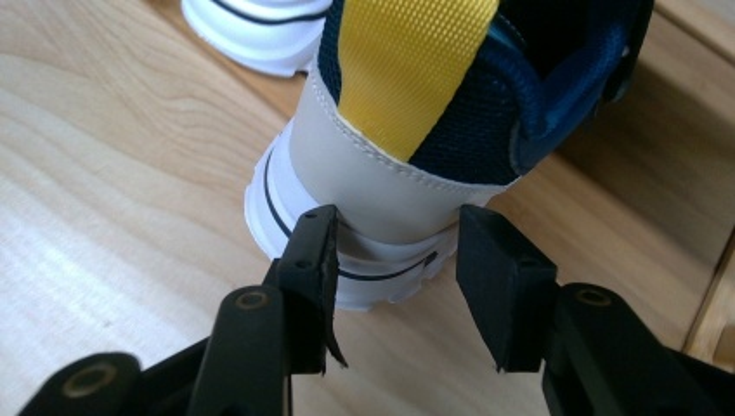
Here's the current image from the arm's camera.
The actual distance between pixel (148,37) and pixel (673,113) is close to 28.6 cm.
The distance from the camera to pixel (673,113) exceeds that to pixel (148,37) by 2.8 cm.
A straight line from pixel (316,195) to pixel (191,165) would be 9.2 cm long.
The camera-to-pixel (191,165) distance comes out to 17.0 cm.
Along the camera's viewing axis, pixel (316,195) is 10.6 cm out.
